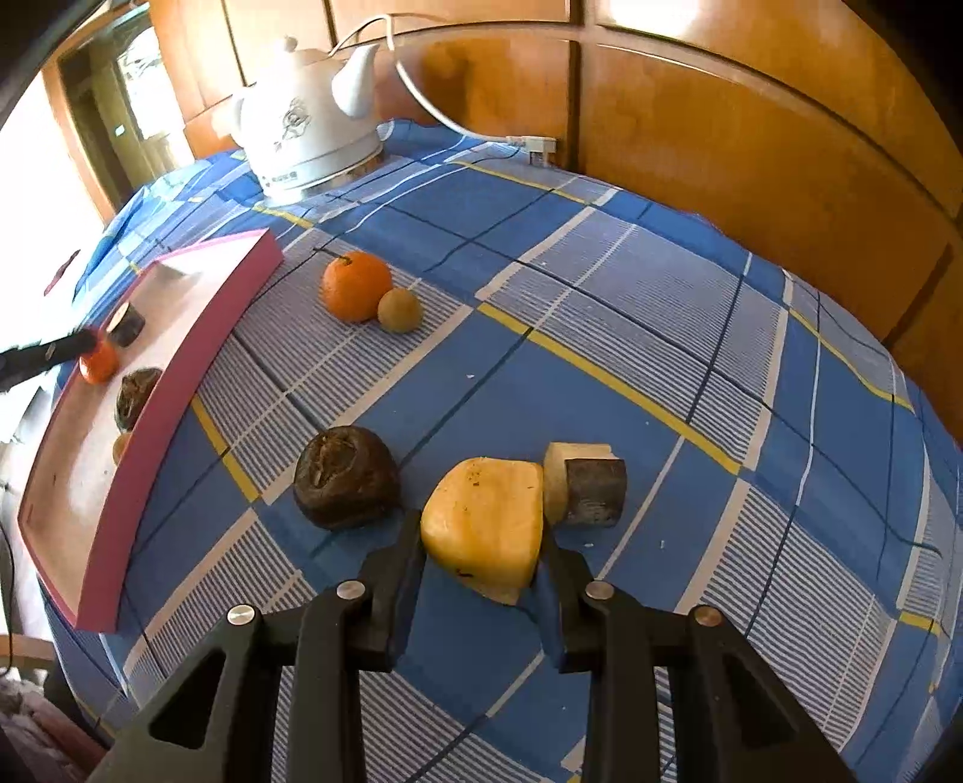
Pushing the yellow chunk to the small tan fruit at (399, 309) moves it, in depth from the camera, farther
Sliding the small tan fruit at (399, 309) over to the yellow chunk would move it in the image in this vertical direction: down.
